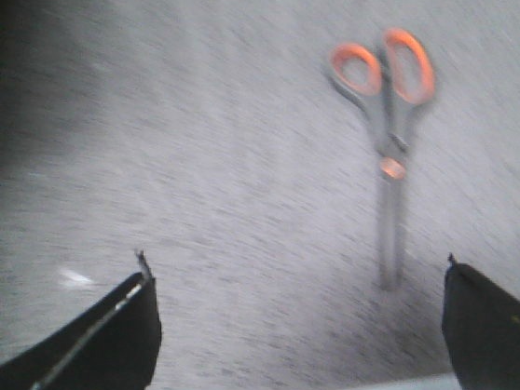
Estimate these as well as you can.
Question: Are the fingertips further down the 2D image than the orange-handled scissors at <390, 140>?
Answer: Yes

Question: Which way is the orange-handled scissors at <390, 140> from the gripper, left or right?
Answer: right

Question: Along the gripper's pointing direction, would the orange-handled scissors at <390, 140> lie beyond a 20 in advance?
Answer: No

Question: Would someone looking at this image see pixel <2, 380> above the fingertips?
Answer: No

